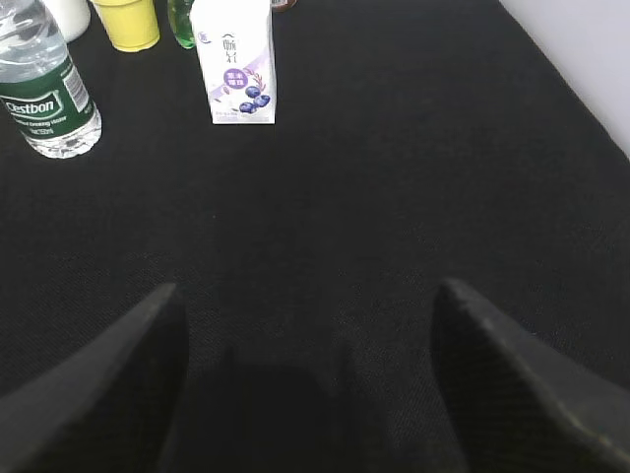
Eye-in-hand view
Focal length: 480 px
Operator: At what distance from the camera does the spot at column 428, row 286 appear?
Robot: about 0.299 meters
